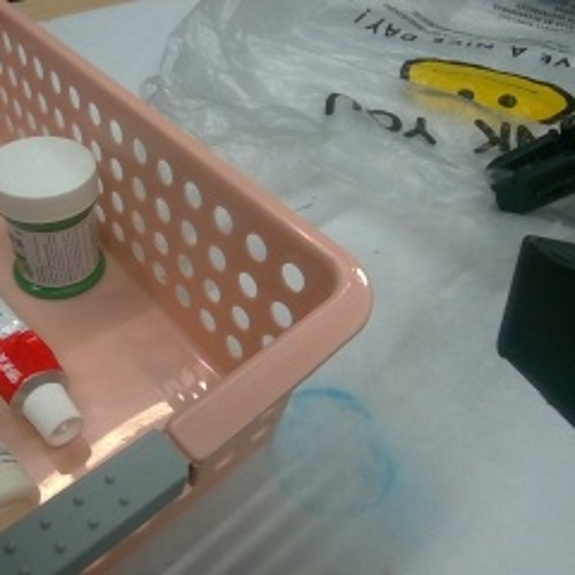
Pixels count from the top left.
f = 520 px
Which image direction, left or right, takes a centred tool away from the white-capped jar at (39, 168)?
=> Right.
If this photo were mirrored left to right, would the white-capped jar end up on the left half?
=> No.
